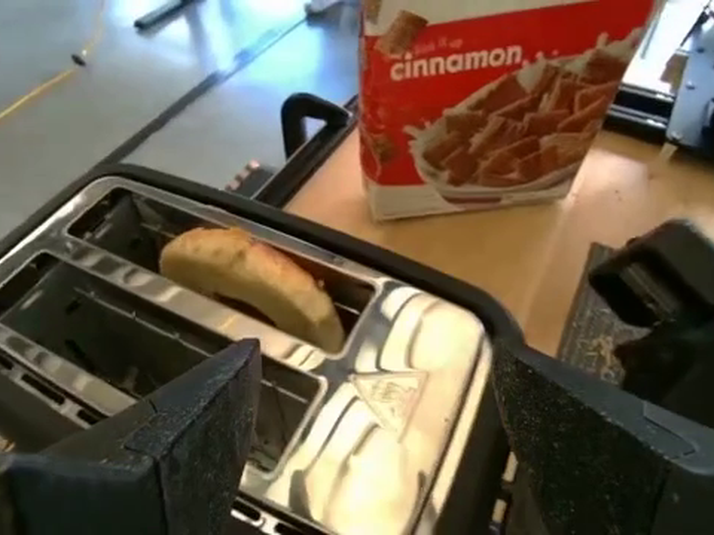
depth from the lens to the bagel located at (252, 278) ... 190 mm
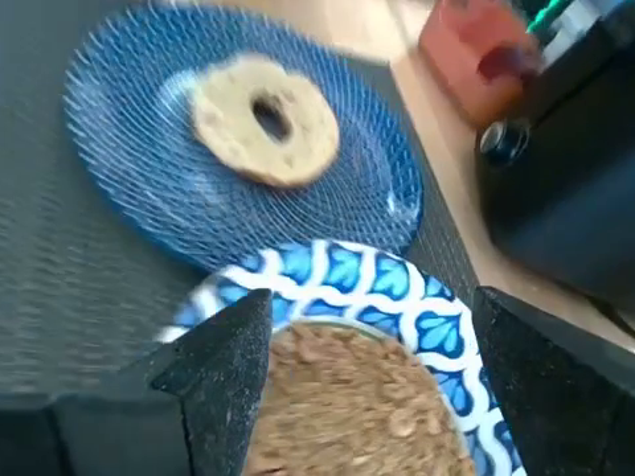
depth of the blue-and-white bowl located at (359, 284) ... 214 mm
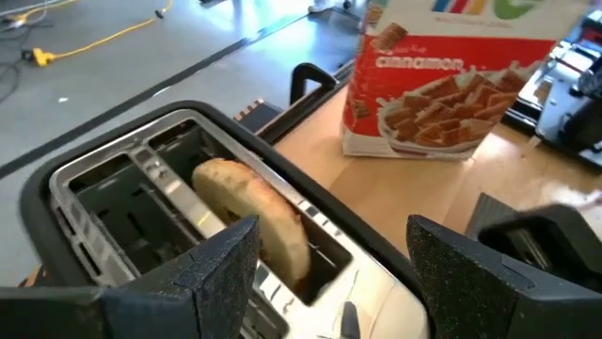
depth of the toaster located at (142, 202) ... 182 mm
